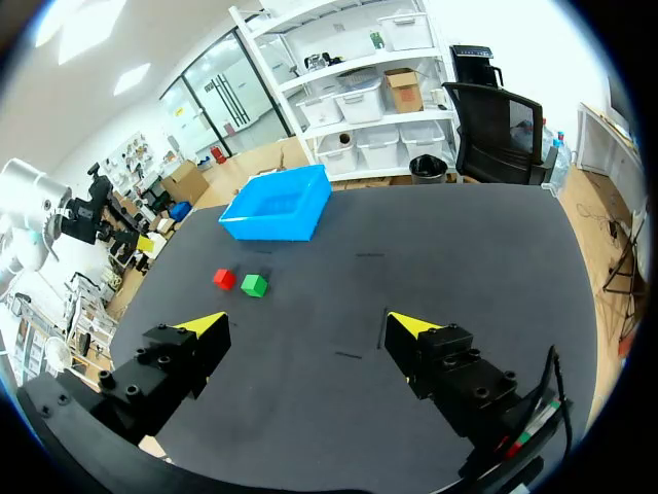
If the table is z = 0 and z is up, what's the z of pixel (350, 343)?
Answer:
0.0 cm.
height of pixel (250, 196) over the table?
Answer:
4.3 cm.
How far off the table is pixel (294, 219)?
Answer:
6.1 cm.
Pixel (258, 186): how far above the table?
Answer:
4.9 cm.
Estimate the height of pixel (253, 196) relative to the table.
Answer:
3.7 cm.
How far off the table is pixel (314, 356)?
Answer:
0.0 cm.
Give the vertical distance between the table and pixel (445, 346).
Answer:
19.0 cm.
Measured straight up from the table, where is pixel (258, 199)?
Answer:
2.0 cm.
